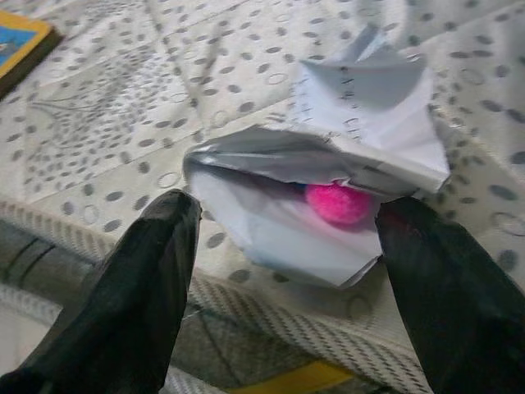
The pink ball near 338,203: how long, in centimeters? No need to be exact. 2
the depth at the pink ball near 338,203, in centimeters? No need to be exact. 10
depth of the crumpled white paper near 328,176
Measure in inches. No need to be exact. 4
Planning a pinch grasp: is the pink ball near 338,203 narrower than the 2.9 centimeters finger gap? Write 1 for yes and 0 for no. 1
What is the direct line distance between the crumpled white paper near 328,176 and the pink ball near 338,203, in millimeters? 9
